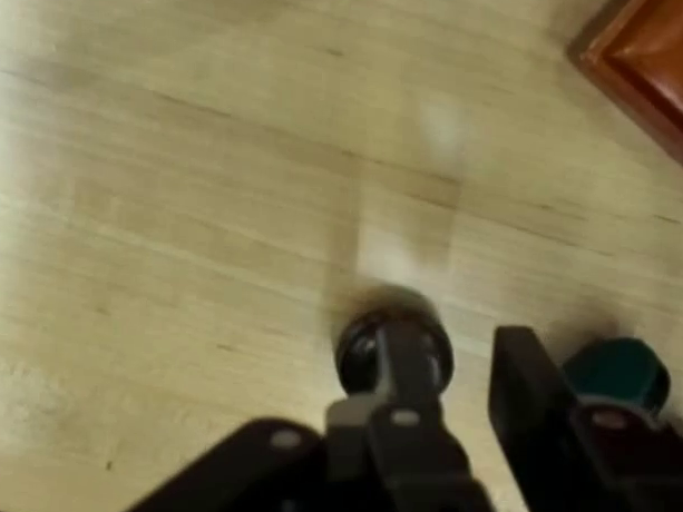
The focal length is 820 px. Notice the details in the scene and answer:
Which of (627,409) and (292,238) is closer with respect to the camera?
(627,409)

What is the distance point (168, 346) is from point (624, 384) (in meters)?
0.116

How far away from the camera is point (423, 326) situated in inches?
8.23

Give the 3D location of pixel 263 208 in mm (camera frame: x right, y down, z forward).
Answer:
(-20, -12, 207)

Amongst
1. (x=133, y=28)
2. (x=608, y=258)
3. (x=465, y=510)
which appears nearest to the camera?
(x=465, y=510)

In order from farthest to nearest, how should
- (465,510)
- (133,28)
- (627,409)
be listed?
(133,28), (627,409), (465,510)

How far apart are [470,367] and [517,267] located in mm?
30

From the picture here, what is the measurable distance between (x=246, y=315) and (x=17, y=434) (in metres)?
0.073

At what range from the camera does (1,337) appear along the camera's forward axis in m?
0.213

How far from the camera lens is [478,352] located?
0.221 meters

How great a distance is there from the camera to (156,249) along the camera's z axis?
8.21 inches

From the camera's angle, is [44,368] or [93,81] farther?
[44,368]

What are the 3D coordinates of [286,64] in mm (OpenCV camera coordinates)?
(-13, -46, 197)

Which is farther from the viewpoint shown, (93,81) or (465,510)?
(93,81)

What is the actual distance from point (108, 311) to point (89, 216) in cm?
2.6

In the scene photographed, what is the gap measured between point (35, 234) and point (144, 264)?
0.028m

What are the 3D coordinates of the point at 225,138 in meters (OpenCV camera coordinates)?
(-0.029, -0.029, 0.201)

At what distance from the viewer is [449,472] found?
0.111 metres

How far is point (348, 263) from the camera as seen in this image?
212mm

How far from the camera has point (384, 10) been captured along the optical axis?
19.4cm

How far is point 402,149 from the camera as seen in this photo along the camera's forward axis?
204mm

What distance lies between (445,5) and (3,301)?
0.133 metres

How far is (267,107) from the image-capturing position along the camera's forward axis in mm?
199
